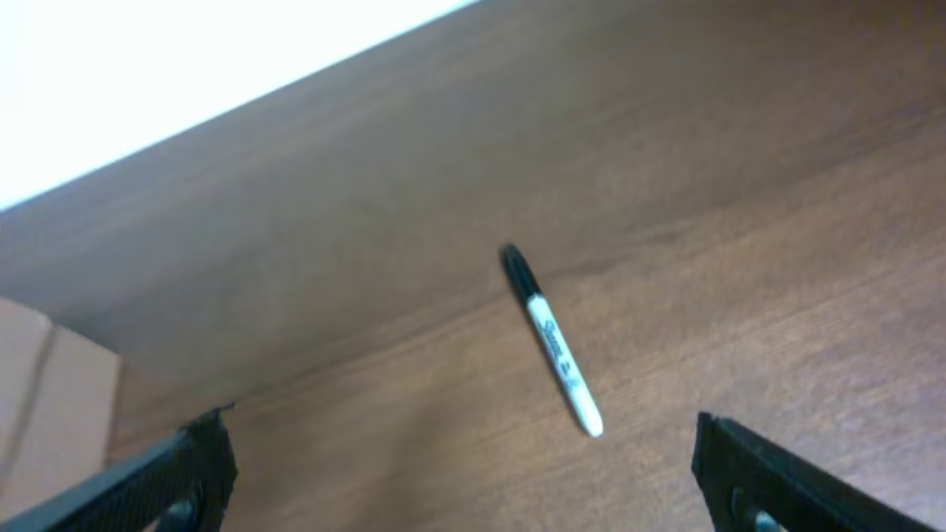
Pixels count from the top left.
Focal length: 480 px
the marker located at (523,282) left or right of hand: right
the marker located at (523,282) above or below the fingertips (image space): above
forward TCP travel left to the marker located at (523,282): 0.202 metres
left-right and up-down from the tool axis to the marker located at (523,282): 0.034 metres to the right, then 0.066 metres down
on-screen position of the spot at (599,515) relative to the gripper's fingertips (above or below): below
